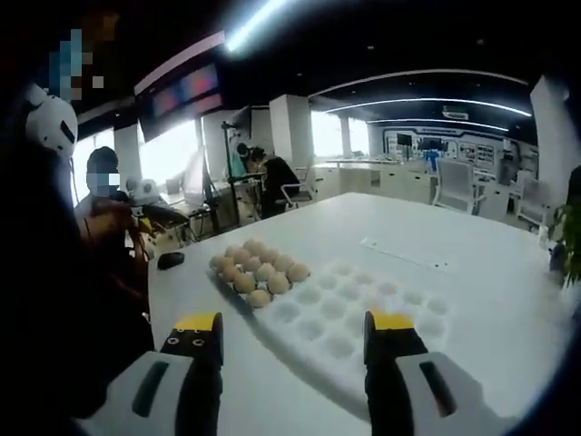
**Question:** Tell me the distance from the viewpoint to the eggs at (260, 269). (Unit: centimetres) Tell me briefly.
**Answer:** Close to 38.1 centimeters.

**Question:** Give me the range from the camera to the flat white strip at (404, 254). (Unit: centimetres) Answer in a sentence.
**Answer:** Its depth is about 44.8 centimeters.

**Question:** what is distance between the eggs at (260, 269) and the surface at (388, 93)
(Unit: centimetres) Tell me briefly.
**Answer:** About 509.9 centimeters apart.

